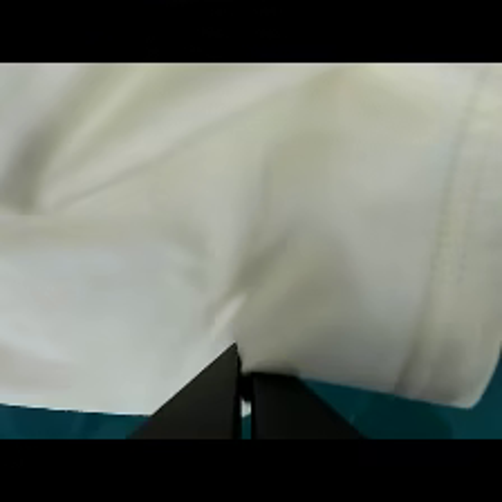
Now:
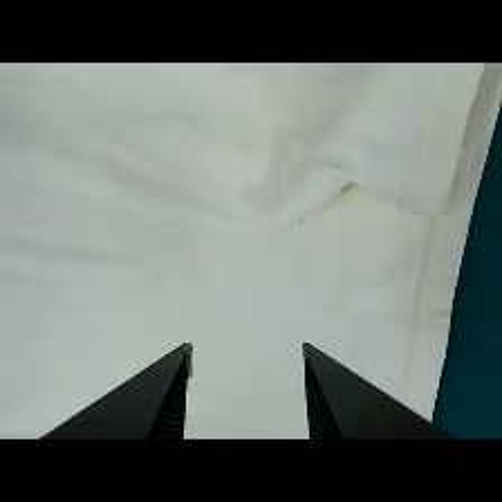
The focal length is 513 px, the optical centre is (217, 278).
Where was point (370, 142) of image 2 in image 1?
out of view
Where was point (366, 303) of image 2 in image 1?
[474, 268]
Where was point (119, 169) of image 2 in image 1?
out of view
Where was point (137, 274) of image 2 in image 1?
[73, 249]
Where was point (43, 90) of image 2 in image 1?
out of view
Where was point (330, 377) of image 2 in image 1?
on the gripper
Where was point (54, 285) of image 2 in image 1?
out of view
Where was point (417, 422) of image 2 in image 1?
on the gripper
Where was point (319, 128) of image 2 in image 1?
out of view
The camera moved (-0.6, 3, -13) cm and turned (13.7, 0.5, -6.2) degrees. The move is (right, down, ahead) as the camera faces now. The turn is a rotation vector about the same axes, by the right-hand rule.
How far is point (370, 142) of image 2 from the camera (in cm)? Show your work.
Match in image 1: out of view, so can't triangulate
Depth by eye ≈ 25.2 cm
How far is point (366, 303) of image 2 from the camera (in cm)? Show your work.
Match in image 1: (474, 268)
Lens distortion: small
Corrected for the turn = (474, 268) rotated by (-13.7, -0.5, 6.2) degrees = (469, 421)
Disparity in y = 421 - 303 = 118 px
Pixels from centre = 421 - 278 = 143 px
Depth = (focal length × move down - pixels from centre × move ahead) / disparity = (513 × 3 - 143 × (-13)) / 118 = (1539 - (-1859)) / 118 = 3398 / 118 = 28.8 cm
